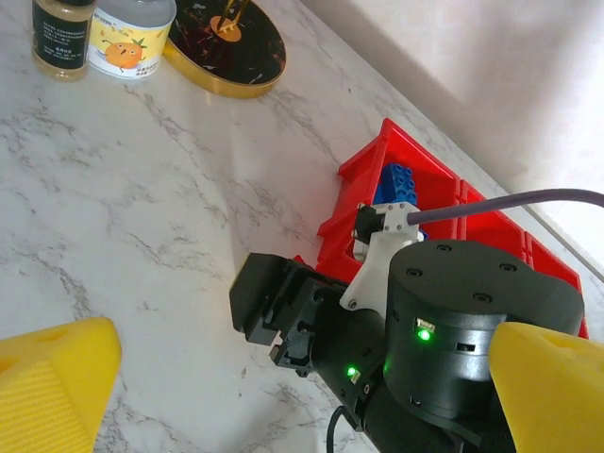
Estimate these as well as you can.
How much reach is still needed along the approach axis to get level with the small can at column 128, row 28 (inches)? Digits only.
10
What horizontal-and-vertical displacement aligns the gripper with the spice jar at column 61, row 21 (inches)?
left: 7 / up: 3
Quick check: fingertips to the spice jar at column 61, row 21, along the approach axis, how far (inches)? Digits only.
9
